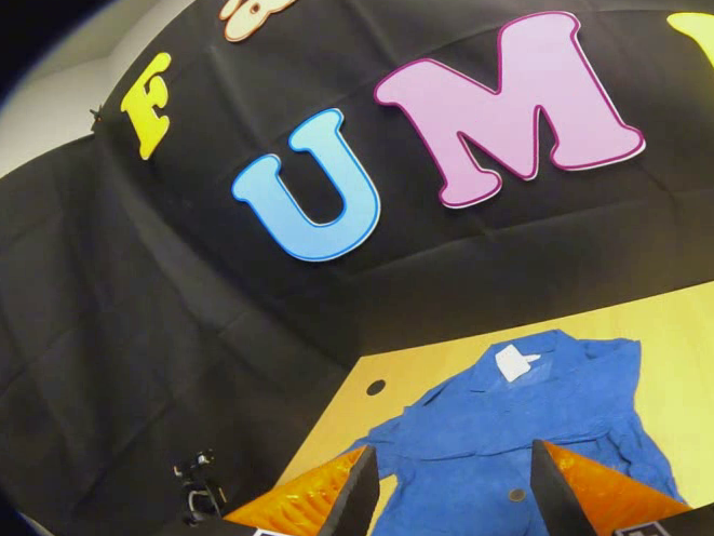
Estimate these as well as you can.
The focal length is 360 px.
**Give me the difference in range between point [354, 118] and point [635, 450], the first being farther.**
About 31.9 cm

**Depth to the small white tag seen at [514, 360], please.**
About 57.2 cm

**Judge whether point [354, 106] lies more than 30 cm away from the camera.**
Yes

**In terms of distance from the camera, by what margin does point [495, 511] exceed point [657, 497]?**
About 24.9 cm

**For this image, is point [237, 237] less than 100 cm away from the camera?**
Yes

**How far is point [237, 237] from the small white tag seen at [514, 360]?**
About 72.1 cm

